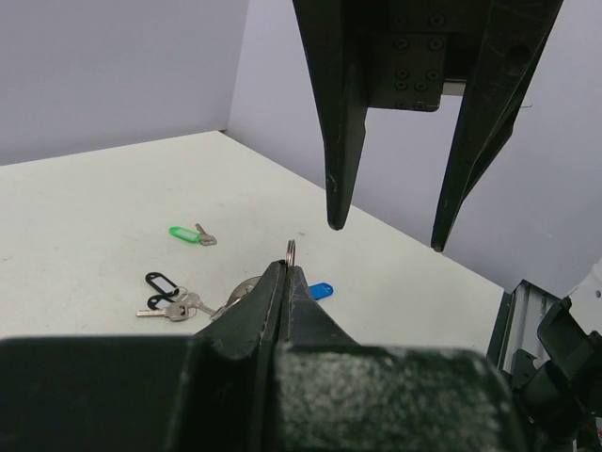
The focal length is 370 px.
the spot at pixel column 159, row 256 depth: 18.8 in
camera proximity the spot at pixel column 309, row 327 vs the spot at pixel column 503, row 348: the spot at pixel column 309, row 327
depth to the spot at pixel column 471, row 328: 20.8 in
the spot at pixel column 288, row 215 depth value: 25.6 in
estimated depth of the spot at pixel column 550, row 160: 23.1 in
